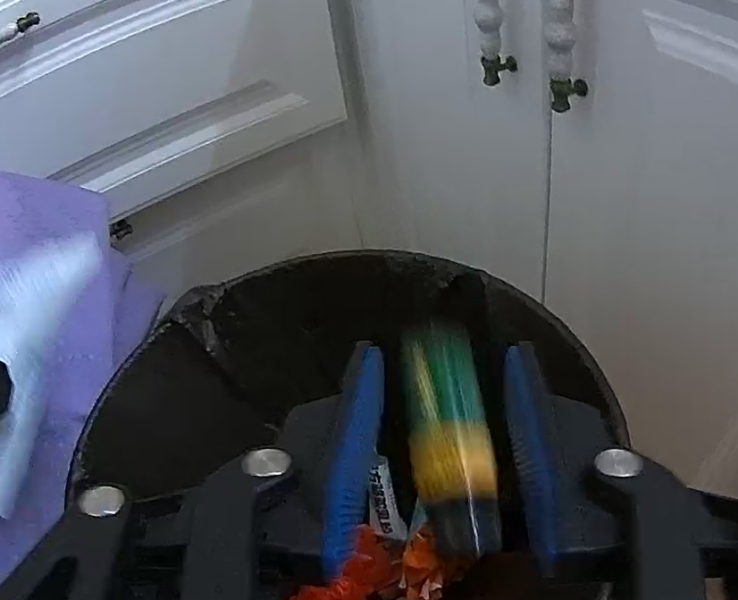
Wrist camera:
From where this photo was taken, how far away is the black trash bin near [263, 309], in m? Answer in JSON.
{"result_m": 0.331}
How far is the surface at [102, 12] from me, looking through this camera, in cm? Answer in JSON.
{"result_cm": 48.5}
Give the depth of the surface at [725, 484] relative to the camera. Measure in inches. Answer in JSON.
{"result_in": 16.2}
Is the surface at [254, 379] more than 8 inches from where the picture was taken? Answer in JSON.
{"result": true}
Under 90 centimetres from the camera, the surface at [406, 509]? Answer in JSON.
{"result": true}
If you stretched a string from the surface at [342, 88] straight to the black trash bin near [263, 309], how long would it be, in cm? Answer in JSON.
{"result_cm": 46.8}
